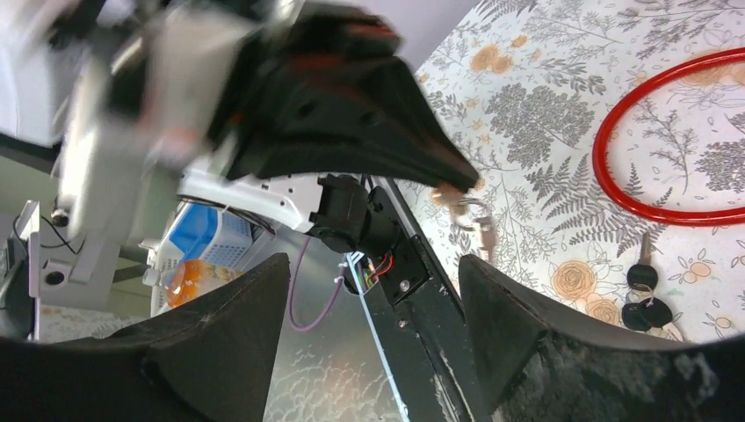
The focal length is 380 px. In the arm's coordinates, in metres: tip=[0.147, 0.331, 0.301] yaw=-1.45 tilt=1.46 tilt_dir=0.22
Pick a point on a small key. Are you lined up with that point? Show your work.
Small key: at (642, 272)
Going straight down, the gripper lands at: (374, 262)
Offset right in the image: about 0.051 m
Offset up in the image: about 0.066 m (measured parallel to the ground, though from here the point appears below the landing spot)
Image right, in the arm's axes = (cos(yaw), sin(yaw)) = (cos(-1.45), sin(-1.45)) = (0.121, -0.993)
Image up, in the arm's axes = (-sin(yaw), cos(yaw)) = (0.993, 0.121)
Move = offset right * image right + offset up * image up = 0.051 * (0.121, -0.993) + 0.066 * (0.993, 0.121) = (0.072, -0.043) m
New position = tip + move = (0.147, 0.331) + (0.072, -0.043) = (0.219, 0.288) m
Length of the move = sqrt(0.072^2 + (-0.043)^2) = 0.084 m
Lined up (within 0.02 m)? 0.084 >= 0.02, so no
